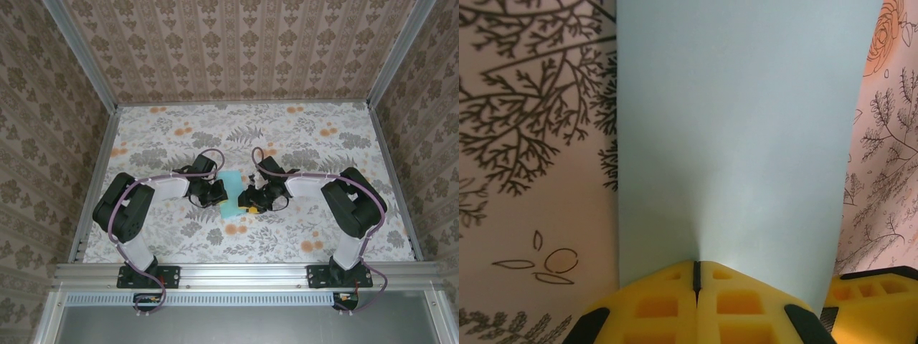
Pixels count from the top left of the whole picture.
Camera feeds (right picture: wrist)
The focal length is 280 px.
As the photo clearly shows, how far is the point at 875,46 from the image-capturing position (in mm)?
102

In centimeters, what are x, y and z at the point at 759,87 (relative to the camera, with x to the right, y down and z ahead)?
(1.9, -2.3, 7.5)

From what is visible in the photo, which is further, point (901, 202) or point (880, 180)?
point (901, 202)

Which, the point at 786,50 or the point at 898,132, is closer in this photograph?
the point at 786,50

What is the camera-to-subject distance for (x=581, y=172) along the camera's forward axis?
6.0cm

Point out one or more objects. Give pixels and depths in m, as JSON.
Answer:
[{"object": "paper", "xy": [745, 129], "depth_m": 0.079}]

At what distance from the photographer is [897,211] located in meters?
0.194

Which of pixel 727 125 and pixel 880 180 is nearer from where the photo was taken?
pixel 727 125

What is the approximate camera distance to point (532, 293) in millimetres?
65

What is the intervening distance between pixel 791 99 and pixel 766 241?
5.2 cm

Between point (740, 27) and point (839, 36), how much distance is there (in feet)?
0.127

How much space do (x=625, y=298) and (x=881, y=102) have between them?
12.8 centimetres

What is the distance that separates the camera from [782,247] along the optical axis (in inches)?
4.37

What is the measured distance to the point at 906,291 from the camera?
5.30 inches

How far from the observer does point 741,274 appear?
0.259 ft

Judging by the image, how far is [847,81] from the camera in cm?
9.4

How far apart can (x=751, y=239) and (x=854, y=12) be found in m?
0.080

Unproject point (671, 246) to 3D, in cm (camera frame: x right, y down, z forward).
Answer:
(-0.6, 2.1, 8.1)
